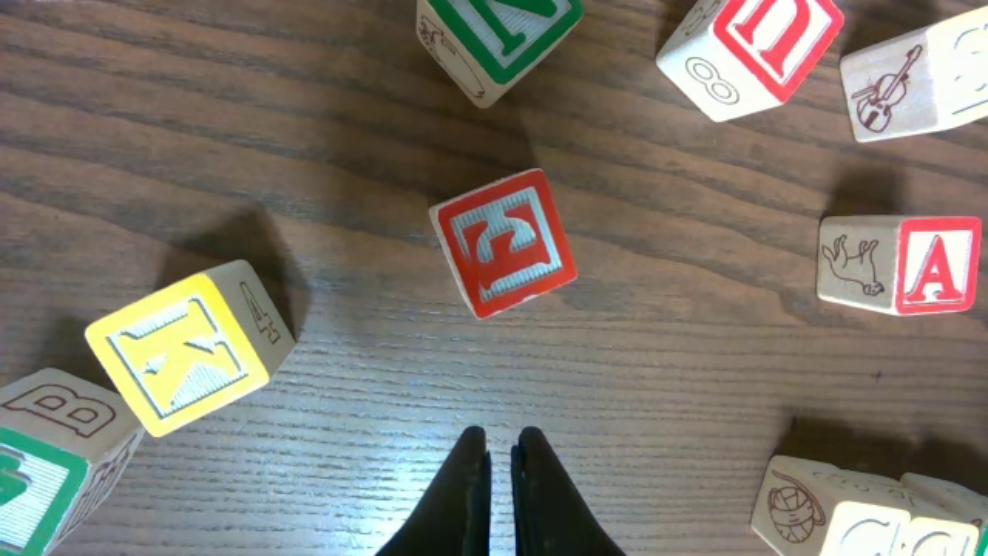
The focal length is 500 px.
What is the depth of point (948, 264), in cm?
15.1
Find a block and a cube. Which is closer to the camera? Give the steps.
Block: at (193, 346), depth ≈ 11.5 cm
Cube: at (897, 263), depth ≈ 14.8 cm
Depths: 11.5 < 14.8
Closer to the camera: block
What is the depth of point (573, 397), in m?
0.167
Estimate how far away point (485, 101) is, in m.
0.136
